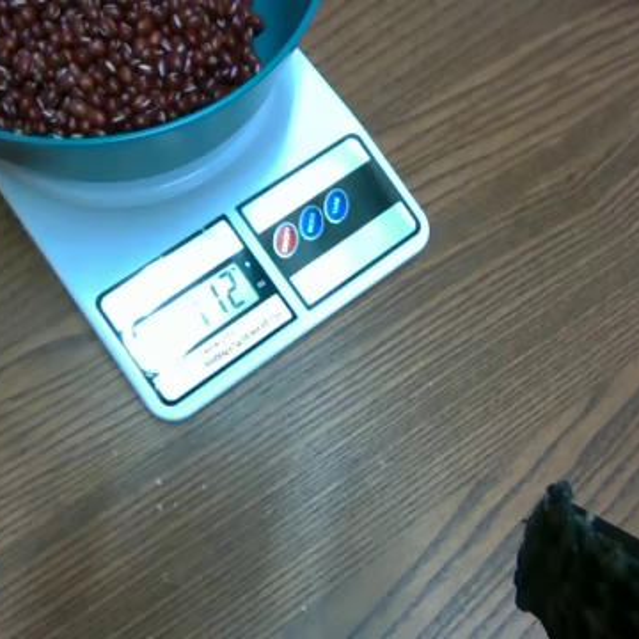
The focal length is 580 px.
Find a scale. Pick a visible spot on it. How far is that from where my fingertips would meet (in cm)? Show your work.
Where the fingertips would meet: at (257, 525), depth ≈ 9.5 cm
Scale: at (210, 256), depth ≈ 25.0 cm
Forward = object depth - fingertip depth = 25.0 - 9.5 = 15.5 cm
Right of the fingertips ≈ -2.2 cm
Down from the fingertips ≈ -6.2 cm
Straight-line distance = √(forward² + right² + down²) = √(15.5² + (-2.2)² + (-6.2)²) = 16.8 cm
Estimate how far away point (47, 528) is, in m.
0.24
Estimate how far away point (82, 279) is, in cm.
24.3
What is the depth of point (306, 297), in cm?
25.4
